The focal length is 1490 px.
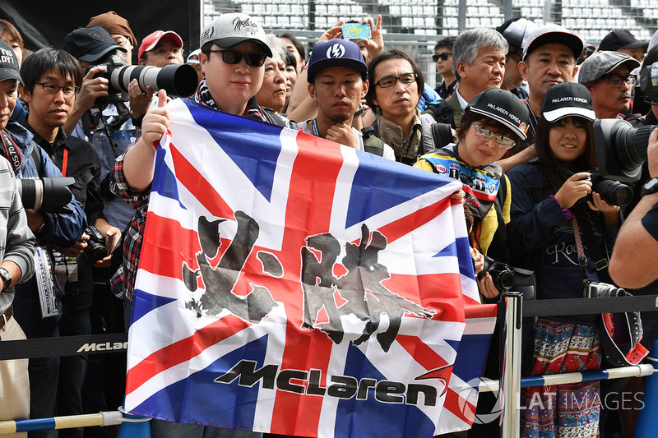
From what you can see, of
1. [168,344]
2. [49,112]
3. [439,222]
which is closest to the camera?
[168,344]

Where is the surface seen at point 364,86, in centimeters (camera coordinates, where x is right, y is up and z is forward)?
(19, 71, 798)

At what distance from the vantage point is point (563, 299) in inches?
271

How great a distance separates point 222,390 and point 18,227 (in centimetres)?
114

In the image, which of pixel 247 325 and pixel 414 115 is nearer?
pixel 247 325

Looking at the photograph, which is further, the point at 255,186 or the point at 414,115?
the point at 414,115

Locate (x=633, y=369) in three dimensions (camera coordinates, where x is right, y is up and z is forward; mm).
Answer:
(1550, -766, 7594)

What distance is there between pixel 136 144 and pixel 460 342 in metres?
1.71

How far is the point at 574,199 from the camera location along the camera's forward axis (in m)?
7.40

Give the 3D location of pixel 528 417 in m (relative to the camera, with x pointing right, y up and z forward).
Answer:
(0.98, -0.98, 7.36)

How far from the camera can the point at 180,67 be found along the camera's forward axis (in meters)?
6.53

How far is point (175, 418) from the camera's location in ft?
18.0

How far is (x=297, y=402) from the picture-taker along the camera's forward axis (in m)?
5.83

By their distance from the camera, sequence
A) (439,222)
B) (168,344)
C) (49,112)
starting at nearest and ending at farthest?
(168,344) < (439,222) < (49,112)

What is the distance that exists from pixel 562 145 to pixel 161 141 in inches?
115

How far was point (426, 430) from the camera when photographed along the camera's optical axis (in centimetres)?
612

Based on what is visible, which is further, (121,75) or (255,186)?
(121,75)

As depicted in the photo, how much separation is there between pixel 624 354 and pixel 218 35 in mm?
2871

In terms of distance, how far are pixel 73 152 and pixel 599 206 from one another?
2.81 metres

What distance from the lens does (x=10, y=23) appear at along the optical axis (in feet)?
35.7

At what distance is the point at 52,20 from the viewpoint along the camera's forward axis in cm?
1189

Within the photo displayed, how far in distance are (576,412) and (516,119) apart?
1.49m

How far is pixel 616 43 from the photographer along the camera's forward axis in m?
12.3
